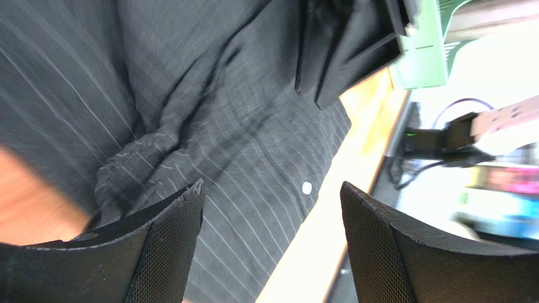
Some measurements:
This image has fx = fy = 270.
the white button located at 308,186 lateral offset from the fingertips = Right by 3.8 centimeters
gripper tip distance to the cloth located at 152,103 = 10.1 centimeters
fingertip approach offset of the white button located at 308,186 = 8.3 centimeters
